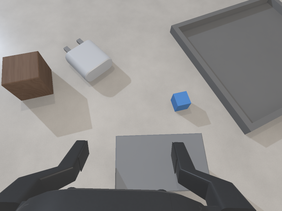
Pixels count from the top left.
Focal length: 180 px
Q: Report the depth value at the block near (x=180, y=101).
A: 0.216 m.
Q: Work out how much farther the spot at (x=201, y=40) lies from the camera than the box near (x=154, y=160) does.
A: 0.144 m.
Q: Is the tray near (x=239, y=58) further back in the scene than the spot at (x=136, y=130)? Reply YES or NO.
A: YES.
